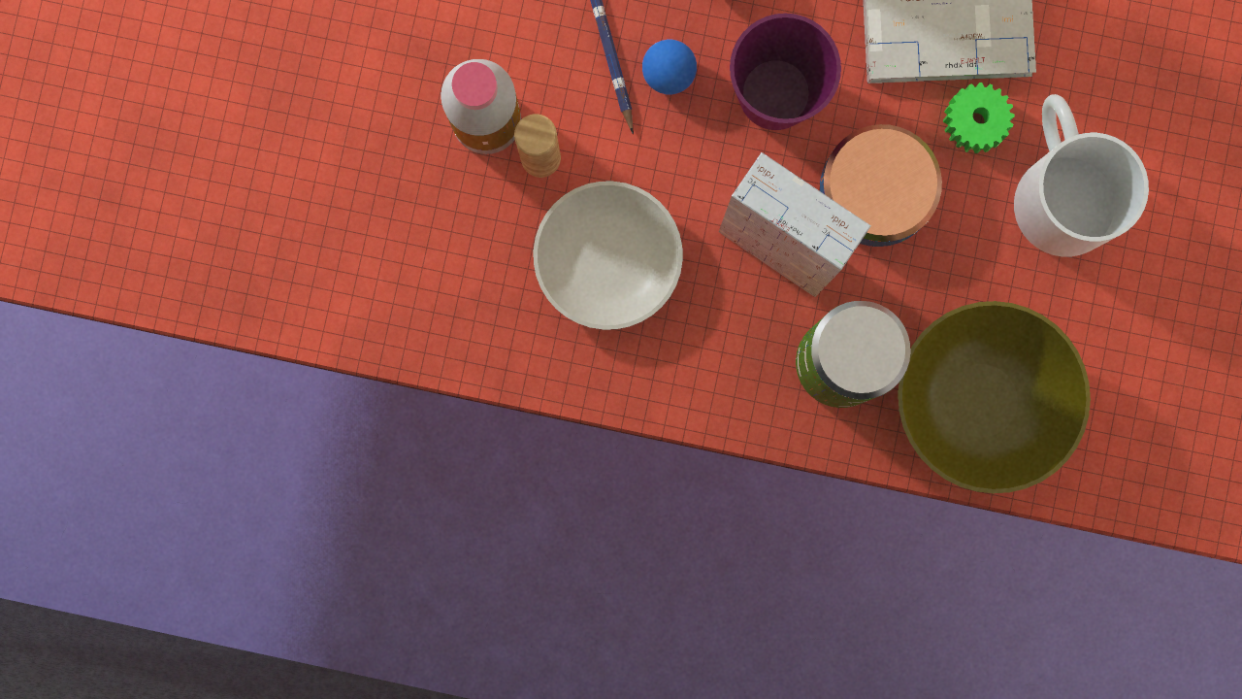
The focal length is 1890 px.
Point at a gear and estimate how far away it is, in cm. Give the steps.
Location: (985, 107)
Edges: (955, 95), (1001, 141)
Span in pixels = √((1001 − 955)² + (141 − 95)²) = 65 px
Physical span ≈ 4.7 cm
Depth = focal length × physical span ÷ span in pixels = 1890 × 4.7 ÷ 65 = 136.7 cm
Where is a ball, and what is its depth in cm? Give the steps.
Location: (669, 67)
Edges: (642, 66), (696, 66)
Span in pixels = 696 − 642 = 54 px
Physical span ≈ 3.8 cm
Depth = focal length × physical span ÷ span in pixels = 1890 × 3.8 ÷ 54 = 133.0 cm
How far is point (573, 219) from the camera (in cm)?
137.3
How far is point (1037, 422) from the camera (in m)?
1.359
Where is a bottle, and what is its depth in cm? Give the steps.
Location: (481, 106)
Edges: (449, 119), (515, 93)
Span in pixels = √((515 − 449)² + (119 − 93)²) = 71 px
Physical span ≈ 4.9 cm
Depth = focal length × physical span ÷ span in pixels = 1890 × 4.9 ÷ 71 = 130.4 cm
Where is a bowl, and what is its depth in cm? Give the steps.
Location: (994, 397)
Edges: (965, 488), (1025, 307)
Span in pixels = √((1025 − 965)² + (488 − 307)²) = 191 px
Physical span ≈ 13.4 cm
Depth = focal length × physical span ÷ span in pixels = 1890 × 13.4 ÷ 191 = 132.6 cm
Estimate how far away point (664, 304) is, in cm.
137.6
